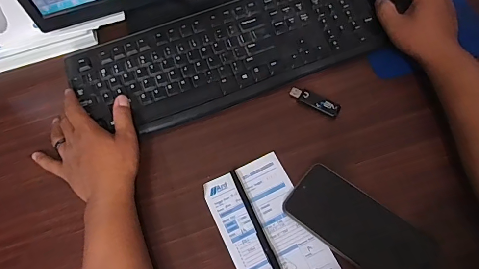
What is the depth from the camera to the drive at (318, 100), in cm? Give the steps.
Opposite edges: (290, 89), (339, 113)
Actual size across the view ≈ 7.3 cm
Size in the image = √((339 - 290)² + (113 - 89)²) = 55 px
Focal length ≈ 360 px
Distance from the camera = focal length · actual size / size in the image = 360 · 7.3 / 55 = 47.8 cm
